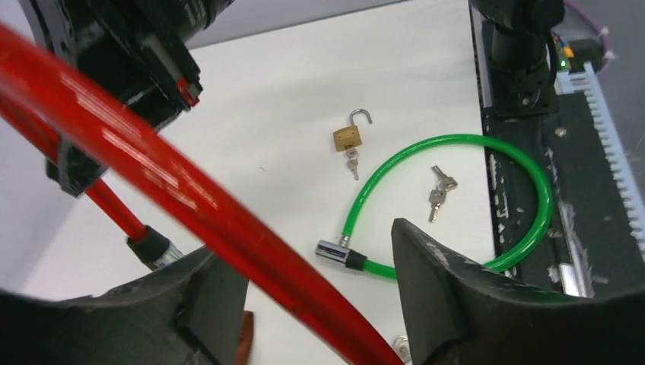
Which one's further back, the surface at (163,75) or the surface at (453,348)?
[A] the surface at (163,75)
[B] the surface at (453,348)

A

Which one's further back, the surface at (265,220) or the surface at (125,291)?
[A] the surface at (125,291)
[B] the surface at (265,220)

B

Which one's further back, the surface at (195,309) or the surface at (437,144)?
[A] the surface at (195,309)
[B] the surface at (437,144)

B

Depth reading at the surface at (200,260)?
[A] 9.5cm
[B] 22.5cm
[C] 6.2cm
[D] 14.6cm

A

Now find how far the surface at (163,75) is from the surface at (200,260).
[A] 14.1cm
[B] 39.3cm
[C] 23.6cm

A

